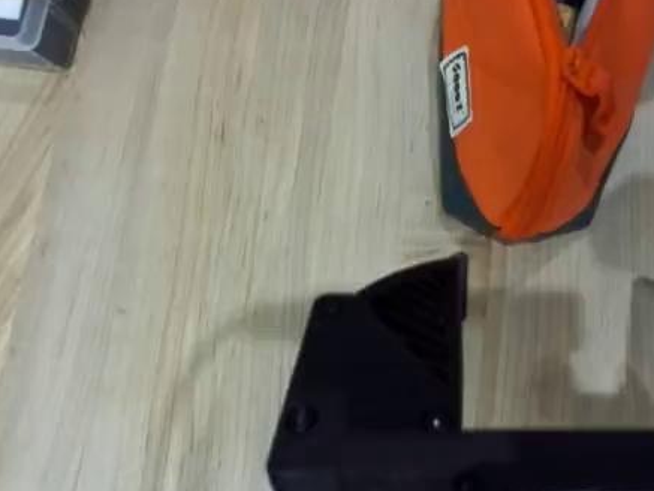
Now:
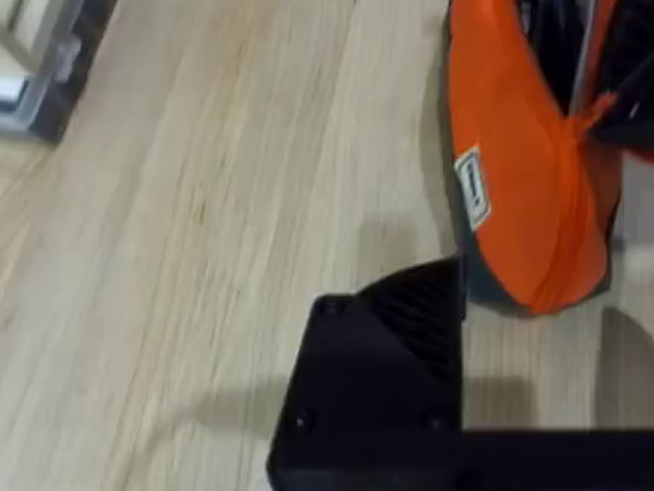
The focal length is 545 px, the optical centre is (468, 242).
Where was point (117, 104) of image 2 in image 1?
[125, 19]
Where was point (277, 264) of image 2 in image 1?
[303, 183]
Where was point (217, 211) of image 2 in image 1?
[238, 130]
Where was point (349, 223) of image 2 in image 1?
[374, 138]
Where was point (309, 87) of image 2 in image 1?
out of view
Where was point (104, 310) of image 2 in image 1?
[135, 235]
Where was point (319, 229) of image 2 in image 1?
[343, 146]
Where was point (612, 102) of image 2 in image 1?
moved
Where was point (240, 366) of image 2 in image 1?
[273, 286]
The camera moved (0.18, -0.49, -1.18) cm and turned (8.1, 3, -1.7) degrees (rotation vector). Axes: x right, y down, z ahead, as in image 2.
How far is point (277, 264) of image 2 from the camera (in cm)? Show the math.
In image 1: (303, 183)
Lens distortion: small
Corrected for the turn = (303, 183) rotated by (-8.1, -3, 1.7) degrees = (273, 255)
Parallax in y = 255 − 264 = -9 px, too small to triangulate
Depth ≈ 29.7 cm
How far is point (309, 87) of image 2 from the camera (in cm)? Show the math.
In image 1: out of view, so can't triangulate
Depth ≈ 33.1 cm
